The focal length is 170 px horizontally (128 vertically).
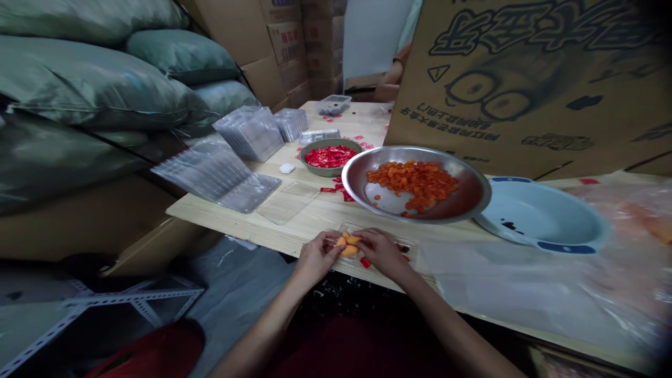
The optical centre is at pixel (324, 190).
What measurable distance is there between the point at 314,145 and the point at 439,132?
1.401ft

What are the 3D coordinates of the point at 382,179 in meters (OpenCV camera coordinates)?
(0.199, -0.051, 0.568)

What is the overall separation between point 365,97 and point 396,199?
5.656 ft

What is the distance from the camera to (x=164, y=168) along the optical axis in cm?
49.9

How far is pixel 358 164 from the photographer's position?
0.508m

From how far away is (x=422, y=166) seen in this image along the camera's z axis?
0.547 metres

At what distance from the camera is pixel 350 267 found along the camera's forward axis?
0.394m

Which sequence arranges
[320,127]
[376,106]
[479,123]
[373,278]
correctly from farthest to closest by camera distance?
[376,106], [320,127], [479,123], [373,278]

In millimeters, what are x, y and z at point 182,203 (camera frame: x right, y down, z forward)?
(-508, 65, 595)

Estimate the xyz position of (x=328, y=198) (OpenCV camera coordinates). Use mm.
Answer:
(12, 34, 552)

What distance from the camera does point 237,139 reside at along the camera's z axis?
615mm

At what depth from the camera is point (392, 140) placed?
0.576 m

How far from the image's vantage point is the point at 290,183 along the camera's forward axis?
0.614 meters

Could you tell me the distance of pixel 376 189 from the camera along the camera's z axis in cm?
55.6

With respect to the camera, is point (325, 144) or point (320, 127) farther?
point (320, 127)

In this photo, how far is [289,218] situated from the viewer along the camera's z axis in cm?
51.4

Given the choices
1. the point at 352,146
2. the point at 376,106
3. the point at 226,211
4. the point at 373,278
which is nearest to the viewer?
the point at 373,278

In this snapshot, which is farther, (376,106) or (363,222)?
(376,106)

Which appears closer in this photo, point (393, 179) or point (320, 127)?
point (393, 179)

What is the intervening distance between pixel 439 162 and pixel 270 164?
2.057 ft

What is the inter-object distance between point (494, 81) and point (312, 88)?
5.687 ft

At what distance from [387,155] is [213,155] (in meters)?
0.533

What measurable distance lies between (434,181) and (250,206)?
0.603 m
